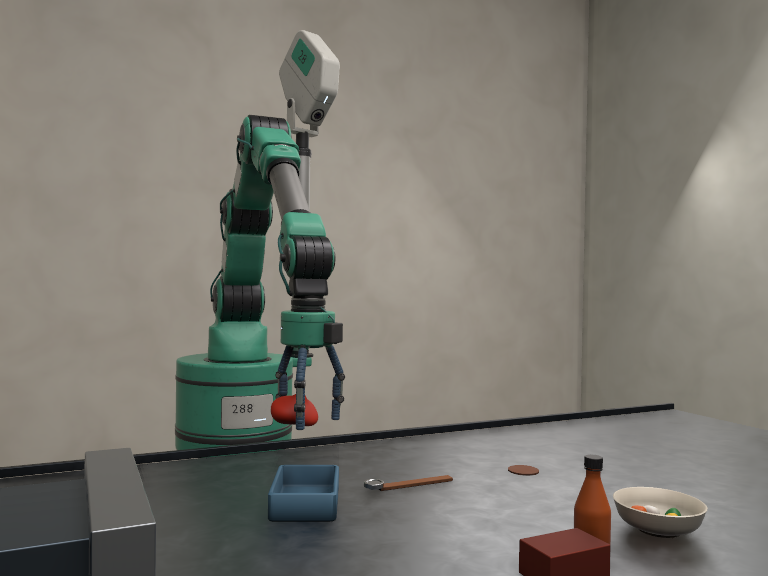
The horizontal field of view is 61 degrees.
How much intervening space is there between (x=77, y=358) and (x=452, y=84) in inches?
123.24

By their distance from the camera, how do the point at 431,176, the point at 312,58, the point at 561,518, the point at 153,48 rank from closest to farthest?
the point at 561,518 → the point at 312,58 → the point at 153,48 → the point at 431,176

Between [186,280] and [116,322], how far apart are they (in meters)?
0.47

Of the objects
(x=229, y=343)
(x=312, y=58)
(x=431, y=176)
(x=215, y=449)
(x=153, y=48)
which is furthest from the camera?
(x=431, y=176)

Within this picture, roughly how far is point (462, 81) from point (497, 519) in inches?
162.97

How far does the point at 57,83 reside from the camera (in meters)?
3.63

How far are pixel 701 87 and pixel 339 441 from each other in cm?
390.6

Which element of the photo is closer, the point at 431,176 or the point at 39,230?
the point at 39,230

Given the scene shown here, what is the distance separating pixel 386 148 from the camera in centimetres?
453.1

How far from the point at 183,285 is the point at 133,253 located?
0.34 metres

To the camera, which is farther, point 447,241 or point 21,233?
point 447,241

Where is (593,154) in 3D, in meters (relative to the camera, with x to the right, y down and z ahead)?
(1.697, -1.081, 5.242)

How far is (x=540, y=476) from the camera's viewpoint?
1.41 meters

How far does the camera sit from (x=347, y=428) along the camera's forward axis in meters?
4.44

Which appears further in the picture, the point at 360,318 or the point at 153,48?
the point at 360,318

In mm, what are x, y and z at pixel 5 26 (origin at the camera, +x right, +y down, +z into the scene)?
(-2059, -1422, 3521)

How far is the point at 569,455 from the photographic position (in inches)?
62.53

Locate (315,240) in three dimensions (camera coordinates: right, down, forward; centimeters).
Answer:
(-12.4, -8.6, 117.6)

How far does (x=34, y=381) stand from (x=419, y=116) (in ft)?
9.84

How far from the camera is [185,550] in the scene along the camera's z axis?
1.00 metres

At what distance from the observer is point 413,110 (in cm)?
461.8

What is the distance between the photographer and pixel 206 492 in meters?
1.27

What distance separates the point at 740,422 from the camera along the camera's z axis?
4.07 meters
